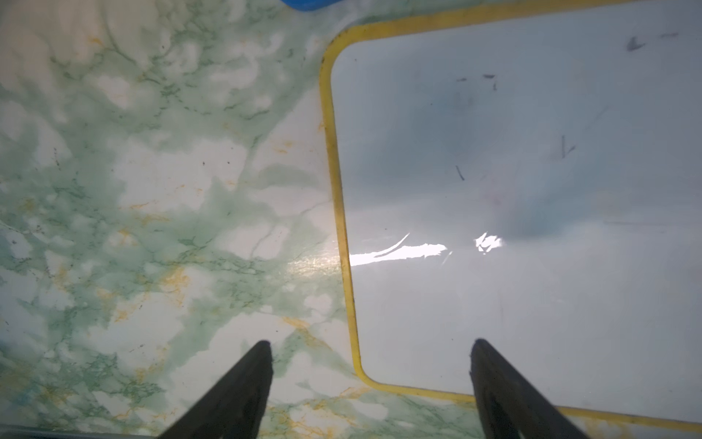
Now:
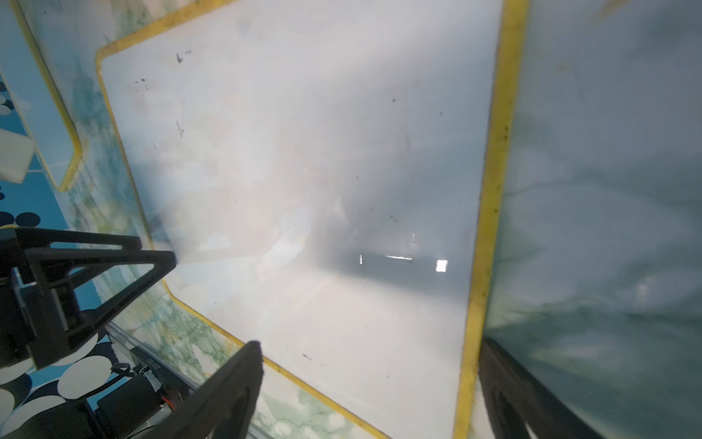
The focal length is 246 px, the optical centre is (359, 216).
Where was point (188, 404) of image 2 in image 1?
on the gripper
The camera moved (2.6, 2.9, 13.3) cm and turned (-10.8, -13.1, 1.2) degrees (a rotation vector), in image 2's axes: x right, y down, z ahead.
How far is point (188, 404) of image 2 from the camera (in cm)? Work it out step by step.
In image 1: it moves with the camera, so can't triangulate
Depth ≈ 6.9 cm
